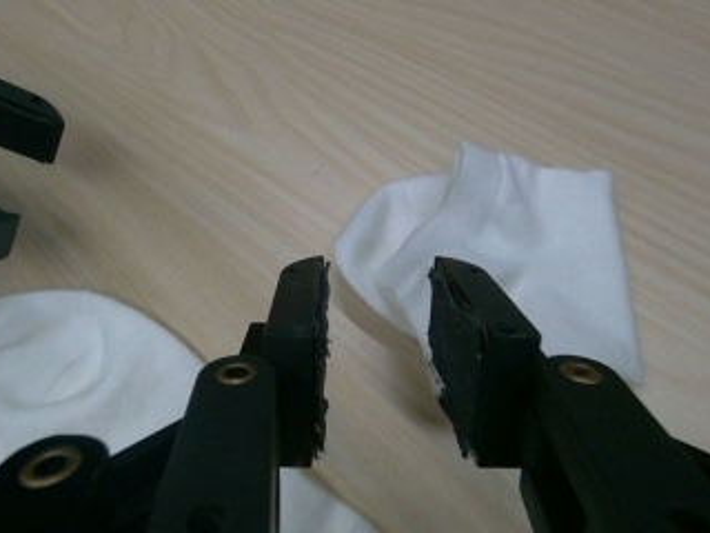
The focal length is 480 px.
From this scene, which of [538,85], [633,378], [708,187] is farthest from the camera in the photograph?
[538,85]

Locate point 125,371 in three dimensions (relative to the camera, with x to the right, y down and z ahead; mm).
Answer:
(-77, 36, 159)

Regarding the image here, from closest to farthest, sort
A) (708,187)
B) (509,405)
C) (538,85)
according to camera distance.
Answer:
1. (509,405)
2. (708,187)
3. (538,85)

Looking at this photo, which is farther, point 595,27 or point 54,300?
point 595,27

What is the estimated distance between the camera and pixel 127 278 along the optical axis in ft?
0.601

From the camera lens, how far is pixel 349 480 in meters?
0.146

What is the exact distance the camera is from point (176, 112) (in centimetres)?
22.6

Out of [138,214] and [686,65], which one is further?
[686,65]

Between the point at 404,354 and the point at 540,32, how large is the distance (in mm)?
181

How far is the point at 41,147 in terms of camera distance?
0.547 ft

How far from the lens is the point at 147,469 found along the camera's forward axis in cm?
6.1

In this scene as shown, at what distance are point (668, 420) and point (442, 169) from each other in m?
0.118

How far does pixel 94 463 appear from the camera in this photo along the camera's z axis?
0.188 feet

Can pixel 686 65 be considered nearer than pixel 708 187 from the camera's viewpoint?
No

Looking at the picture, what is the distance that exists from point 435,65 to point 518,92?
0.134 feet

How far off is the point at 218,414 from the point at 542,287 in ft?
0.413

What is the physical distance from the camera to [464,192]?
0.169 m

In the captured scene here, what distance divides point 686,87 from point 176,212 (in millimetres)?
231

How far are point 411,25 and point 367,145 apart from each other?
84 mm

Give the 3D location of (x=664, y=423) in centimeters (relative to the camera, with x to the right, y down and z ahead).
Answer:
(9.6, 4.8, 15.2)

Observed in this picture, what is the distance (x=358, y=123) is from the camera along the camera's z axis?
21.7cm

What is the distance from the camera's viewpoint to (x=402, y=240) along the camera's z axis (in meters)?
0.174

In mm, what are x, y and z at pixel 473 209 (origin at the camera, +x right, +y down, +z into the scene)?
(41, -19, 167)
